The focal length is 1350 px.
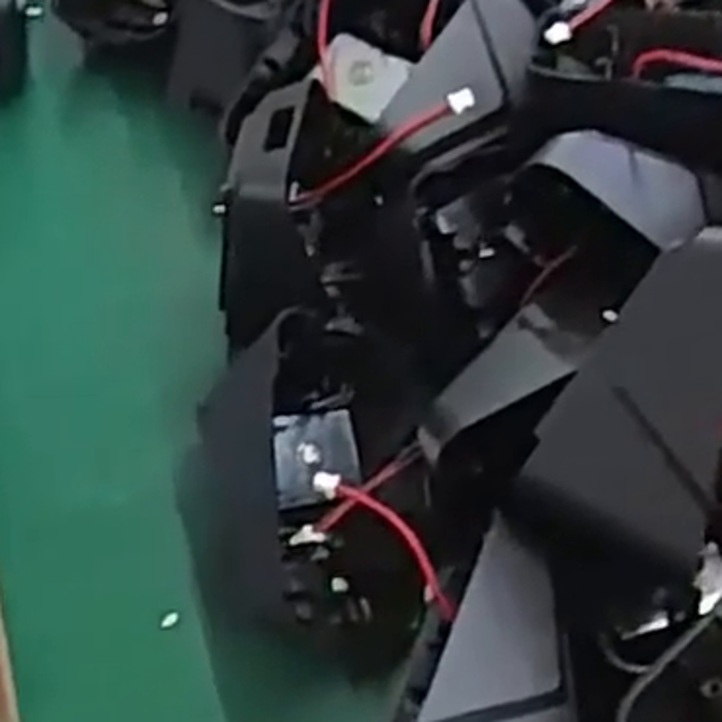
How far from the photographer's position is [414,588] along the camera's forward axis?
29.3 cm

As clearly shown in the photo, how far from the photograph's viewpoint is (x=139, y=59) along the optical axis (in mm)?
396

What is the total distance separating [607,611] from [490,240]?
0.354 ft

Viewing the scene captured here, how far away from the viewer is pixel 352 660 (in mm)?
296

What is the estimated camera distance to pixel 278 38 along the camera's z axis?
374 millimetres

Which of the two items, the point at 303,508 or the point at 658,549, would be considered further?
the point at 303,508

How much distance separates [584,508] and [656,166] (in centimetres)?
8.8

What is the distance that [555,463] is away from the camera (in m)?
0.263

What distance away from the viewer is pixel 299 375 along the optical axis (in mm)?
292

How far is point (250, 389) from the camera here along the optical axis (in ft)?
0.958

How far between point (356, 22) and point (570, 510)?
0.566 feet

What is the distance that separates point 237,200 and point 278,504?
0.068 m

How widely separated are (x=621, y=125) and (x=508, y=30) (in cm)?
6.3

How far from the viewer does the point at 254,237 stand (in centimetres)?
30.9

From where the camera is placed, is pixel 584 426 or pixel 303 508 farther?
pixel 303 508

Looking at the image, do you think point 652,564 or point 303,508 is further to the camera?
point 303,508

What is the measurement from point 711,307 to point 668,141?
6.9 centimetres

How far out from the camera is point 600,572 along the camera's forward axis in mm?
261

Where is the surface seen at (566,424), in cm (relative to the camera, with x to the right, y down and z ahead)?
(4.0, 1.2, 26.4)

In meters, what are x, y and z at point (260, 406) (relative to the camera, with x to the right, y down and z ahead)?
(-0.022, 0.010, 0.293)

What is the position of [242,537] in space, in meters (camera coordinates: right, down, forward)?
(-0.026, 0.040, 0.303)
